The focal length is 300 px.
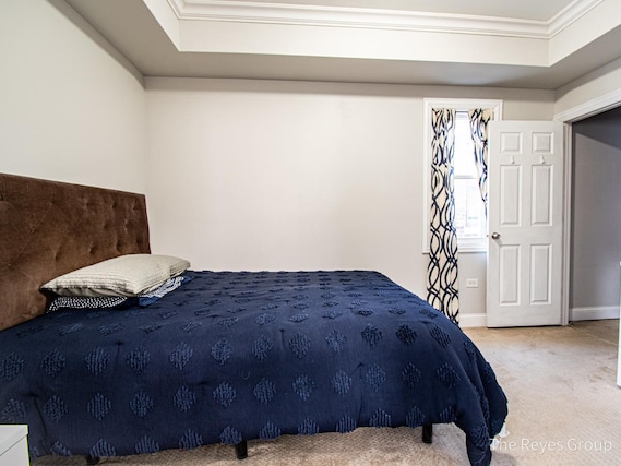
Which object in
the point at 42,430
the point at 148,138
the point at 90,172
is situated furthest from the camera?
the point at 148,138

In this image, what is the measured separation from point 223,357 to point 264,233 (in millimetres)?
1873

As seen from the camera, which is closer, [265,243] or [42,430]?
[42,430]

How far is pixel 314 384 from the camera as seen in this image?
123 cm

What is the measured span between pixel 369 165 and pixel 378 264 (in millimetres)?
1045

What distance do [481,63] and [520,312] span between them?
2499mm

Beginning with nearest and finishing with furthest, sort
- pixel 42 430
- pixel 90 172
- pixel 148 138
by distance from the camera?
pixel 42 430 < pixel 90 172 < pixel 148 138

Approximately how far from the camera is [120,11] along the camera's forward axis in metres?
2.08

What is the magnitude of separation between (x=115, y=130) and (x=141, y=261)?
128 centimetres

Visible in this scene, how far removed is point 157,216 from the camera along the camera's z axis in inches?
118

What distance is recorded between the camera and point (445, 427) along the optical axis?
1.58 meters

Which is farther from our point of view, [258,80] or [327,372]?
[258,80]

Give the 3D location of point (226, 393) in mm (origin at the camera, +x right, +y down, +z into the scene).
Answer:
(-337, 650, 1217)

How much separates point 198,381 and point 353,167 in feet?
7.89

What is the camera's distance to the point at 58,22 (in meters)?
1.92

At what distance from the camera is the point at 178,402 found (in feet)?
3.98

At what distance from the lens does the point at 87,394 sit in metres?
1.20

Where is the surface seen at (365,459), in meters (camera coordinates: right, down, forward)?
(0.26, 1.07, 1.38)

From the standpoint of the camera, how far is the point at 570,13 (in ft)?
7.71

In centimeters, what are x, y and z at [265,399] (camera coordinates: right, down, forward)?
(-18, 68, 122)

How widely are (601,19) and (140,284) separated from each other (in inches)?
145

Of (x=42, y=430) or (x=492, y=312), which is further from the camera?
(x=492, y=312)

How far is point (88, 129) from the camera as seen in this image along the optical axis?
217 cm
